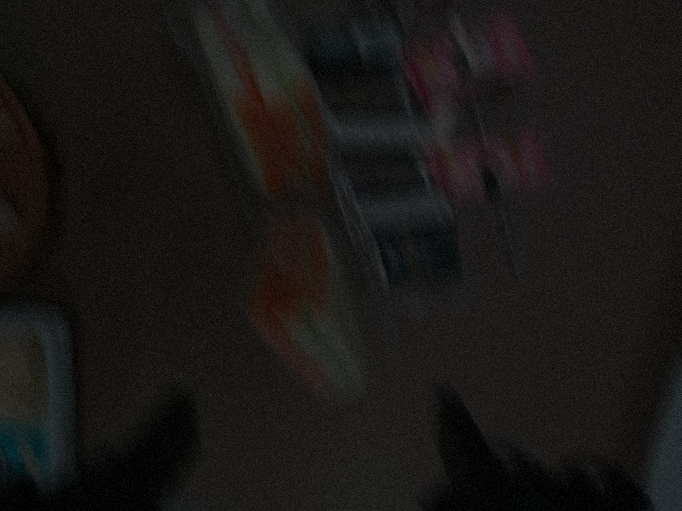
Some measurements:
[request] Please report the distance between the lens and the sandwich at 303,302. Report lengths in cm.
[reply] 23.1
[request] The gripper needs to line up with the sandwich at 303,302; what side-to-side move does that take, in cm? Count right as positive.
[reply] -1.5
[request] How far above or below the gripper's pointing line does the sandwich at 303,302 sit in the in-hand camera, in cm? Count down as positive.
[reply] -1.8
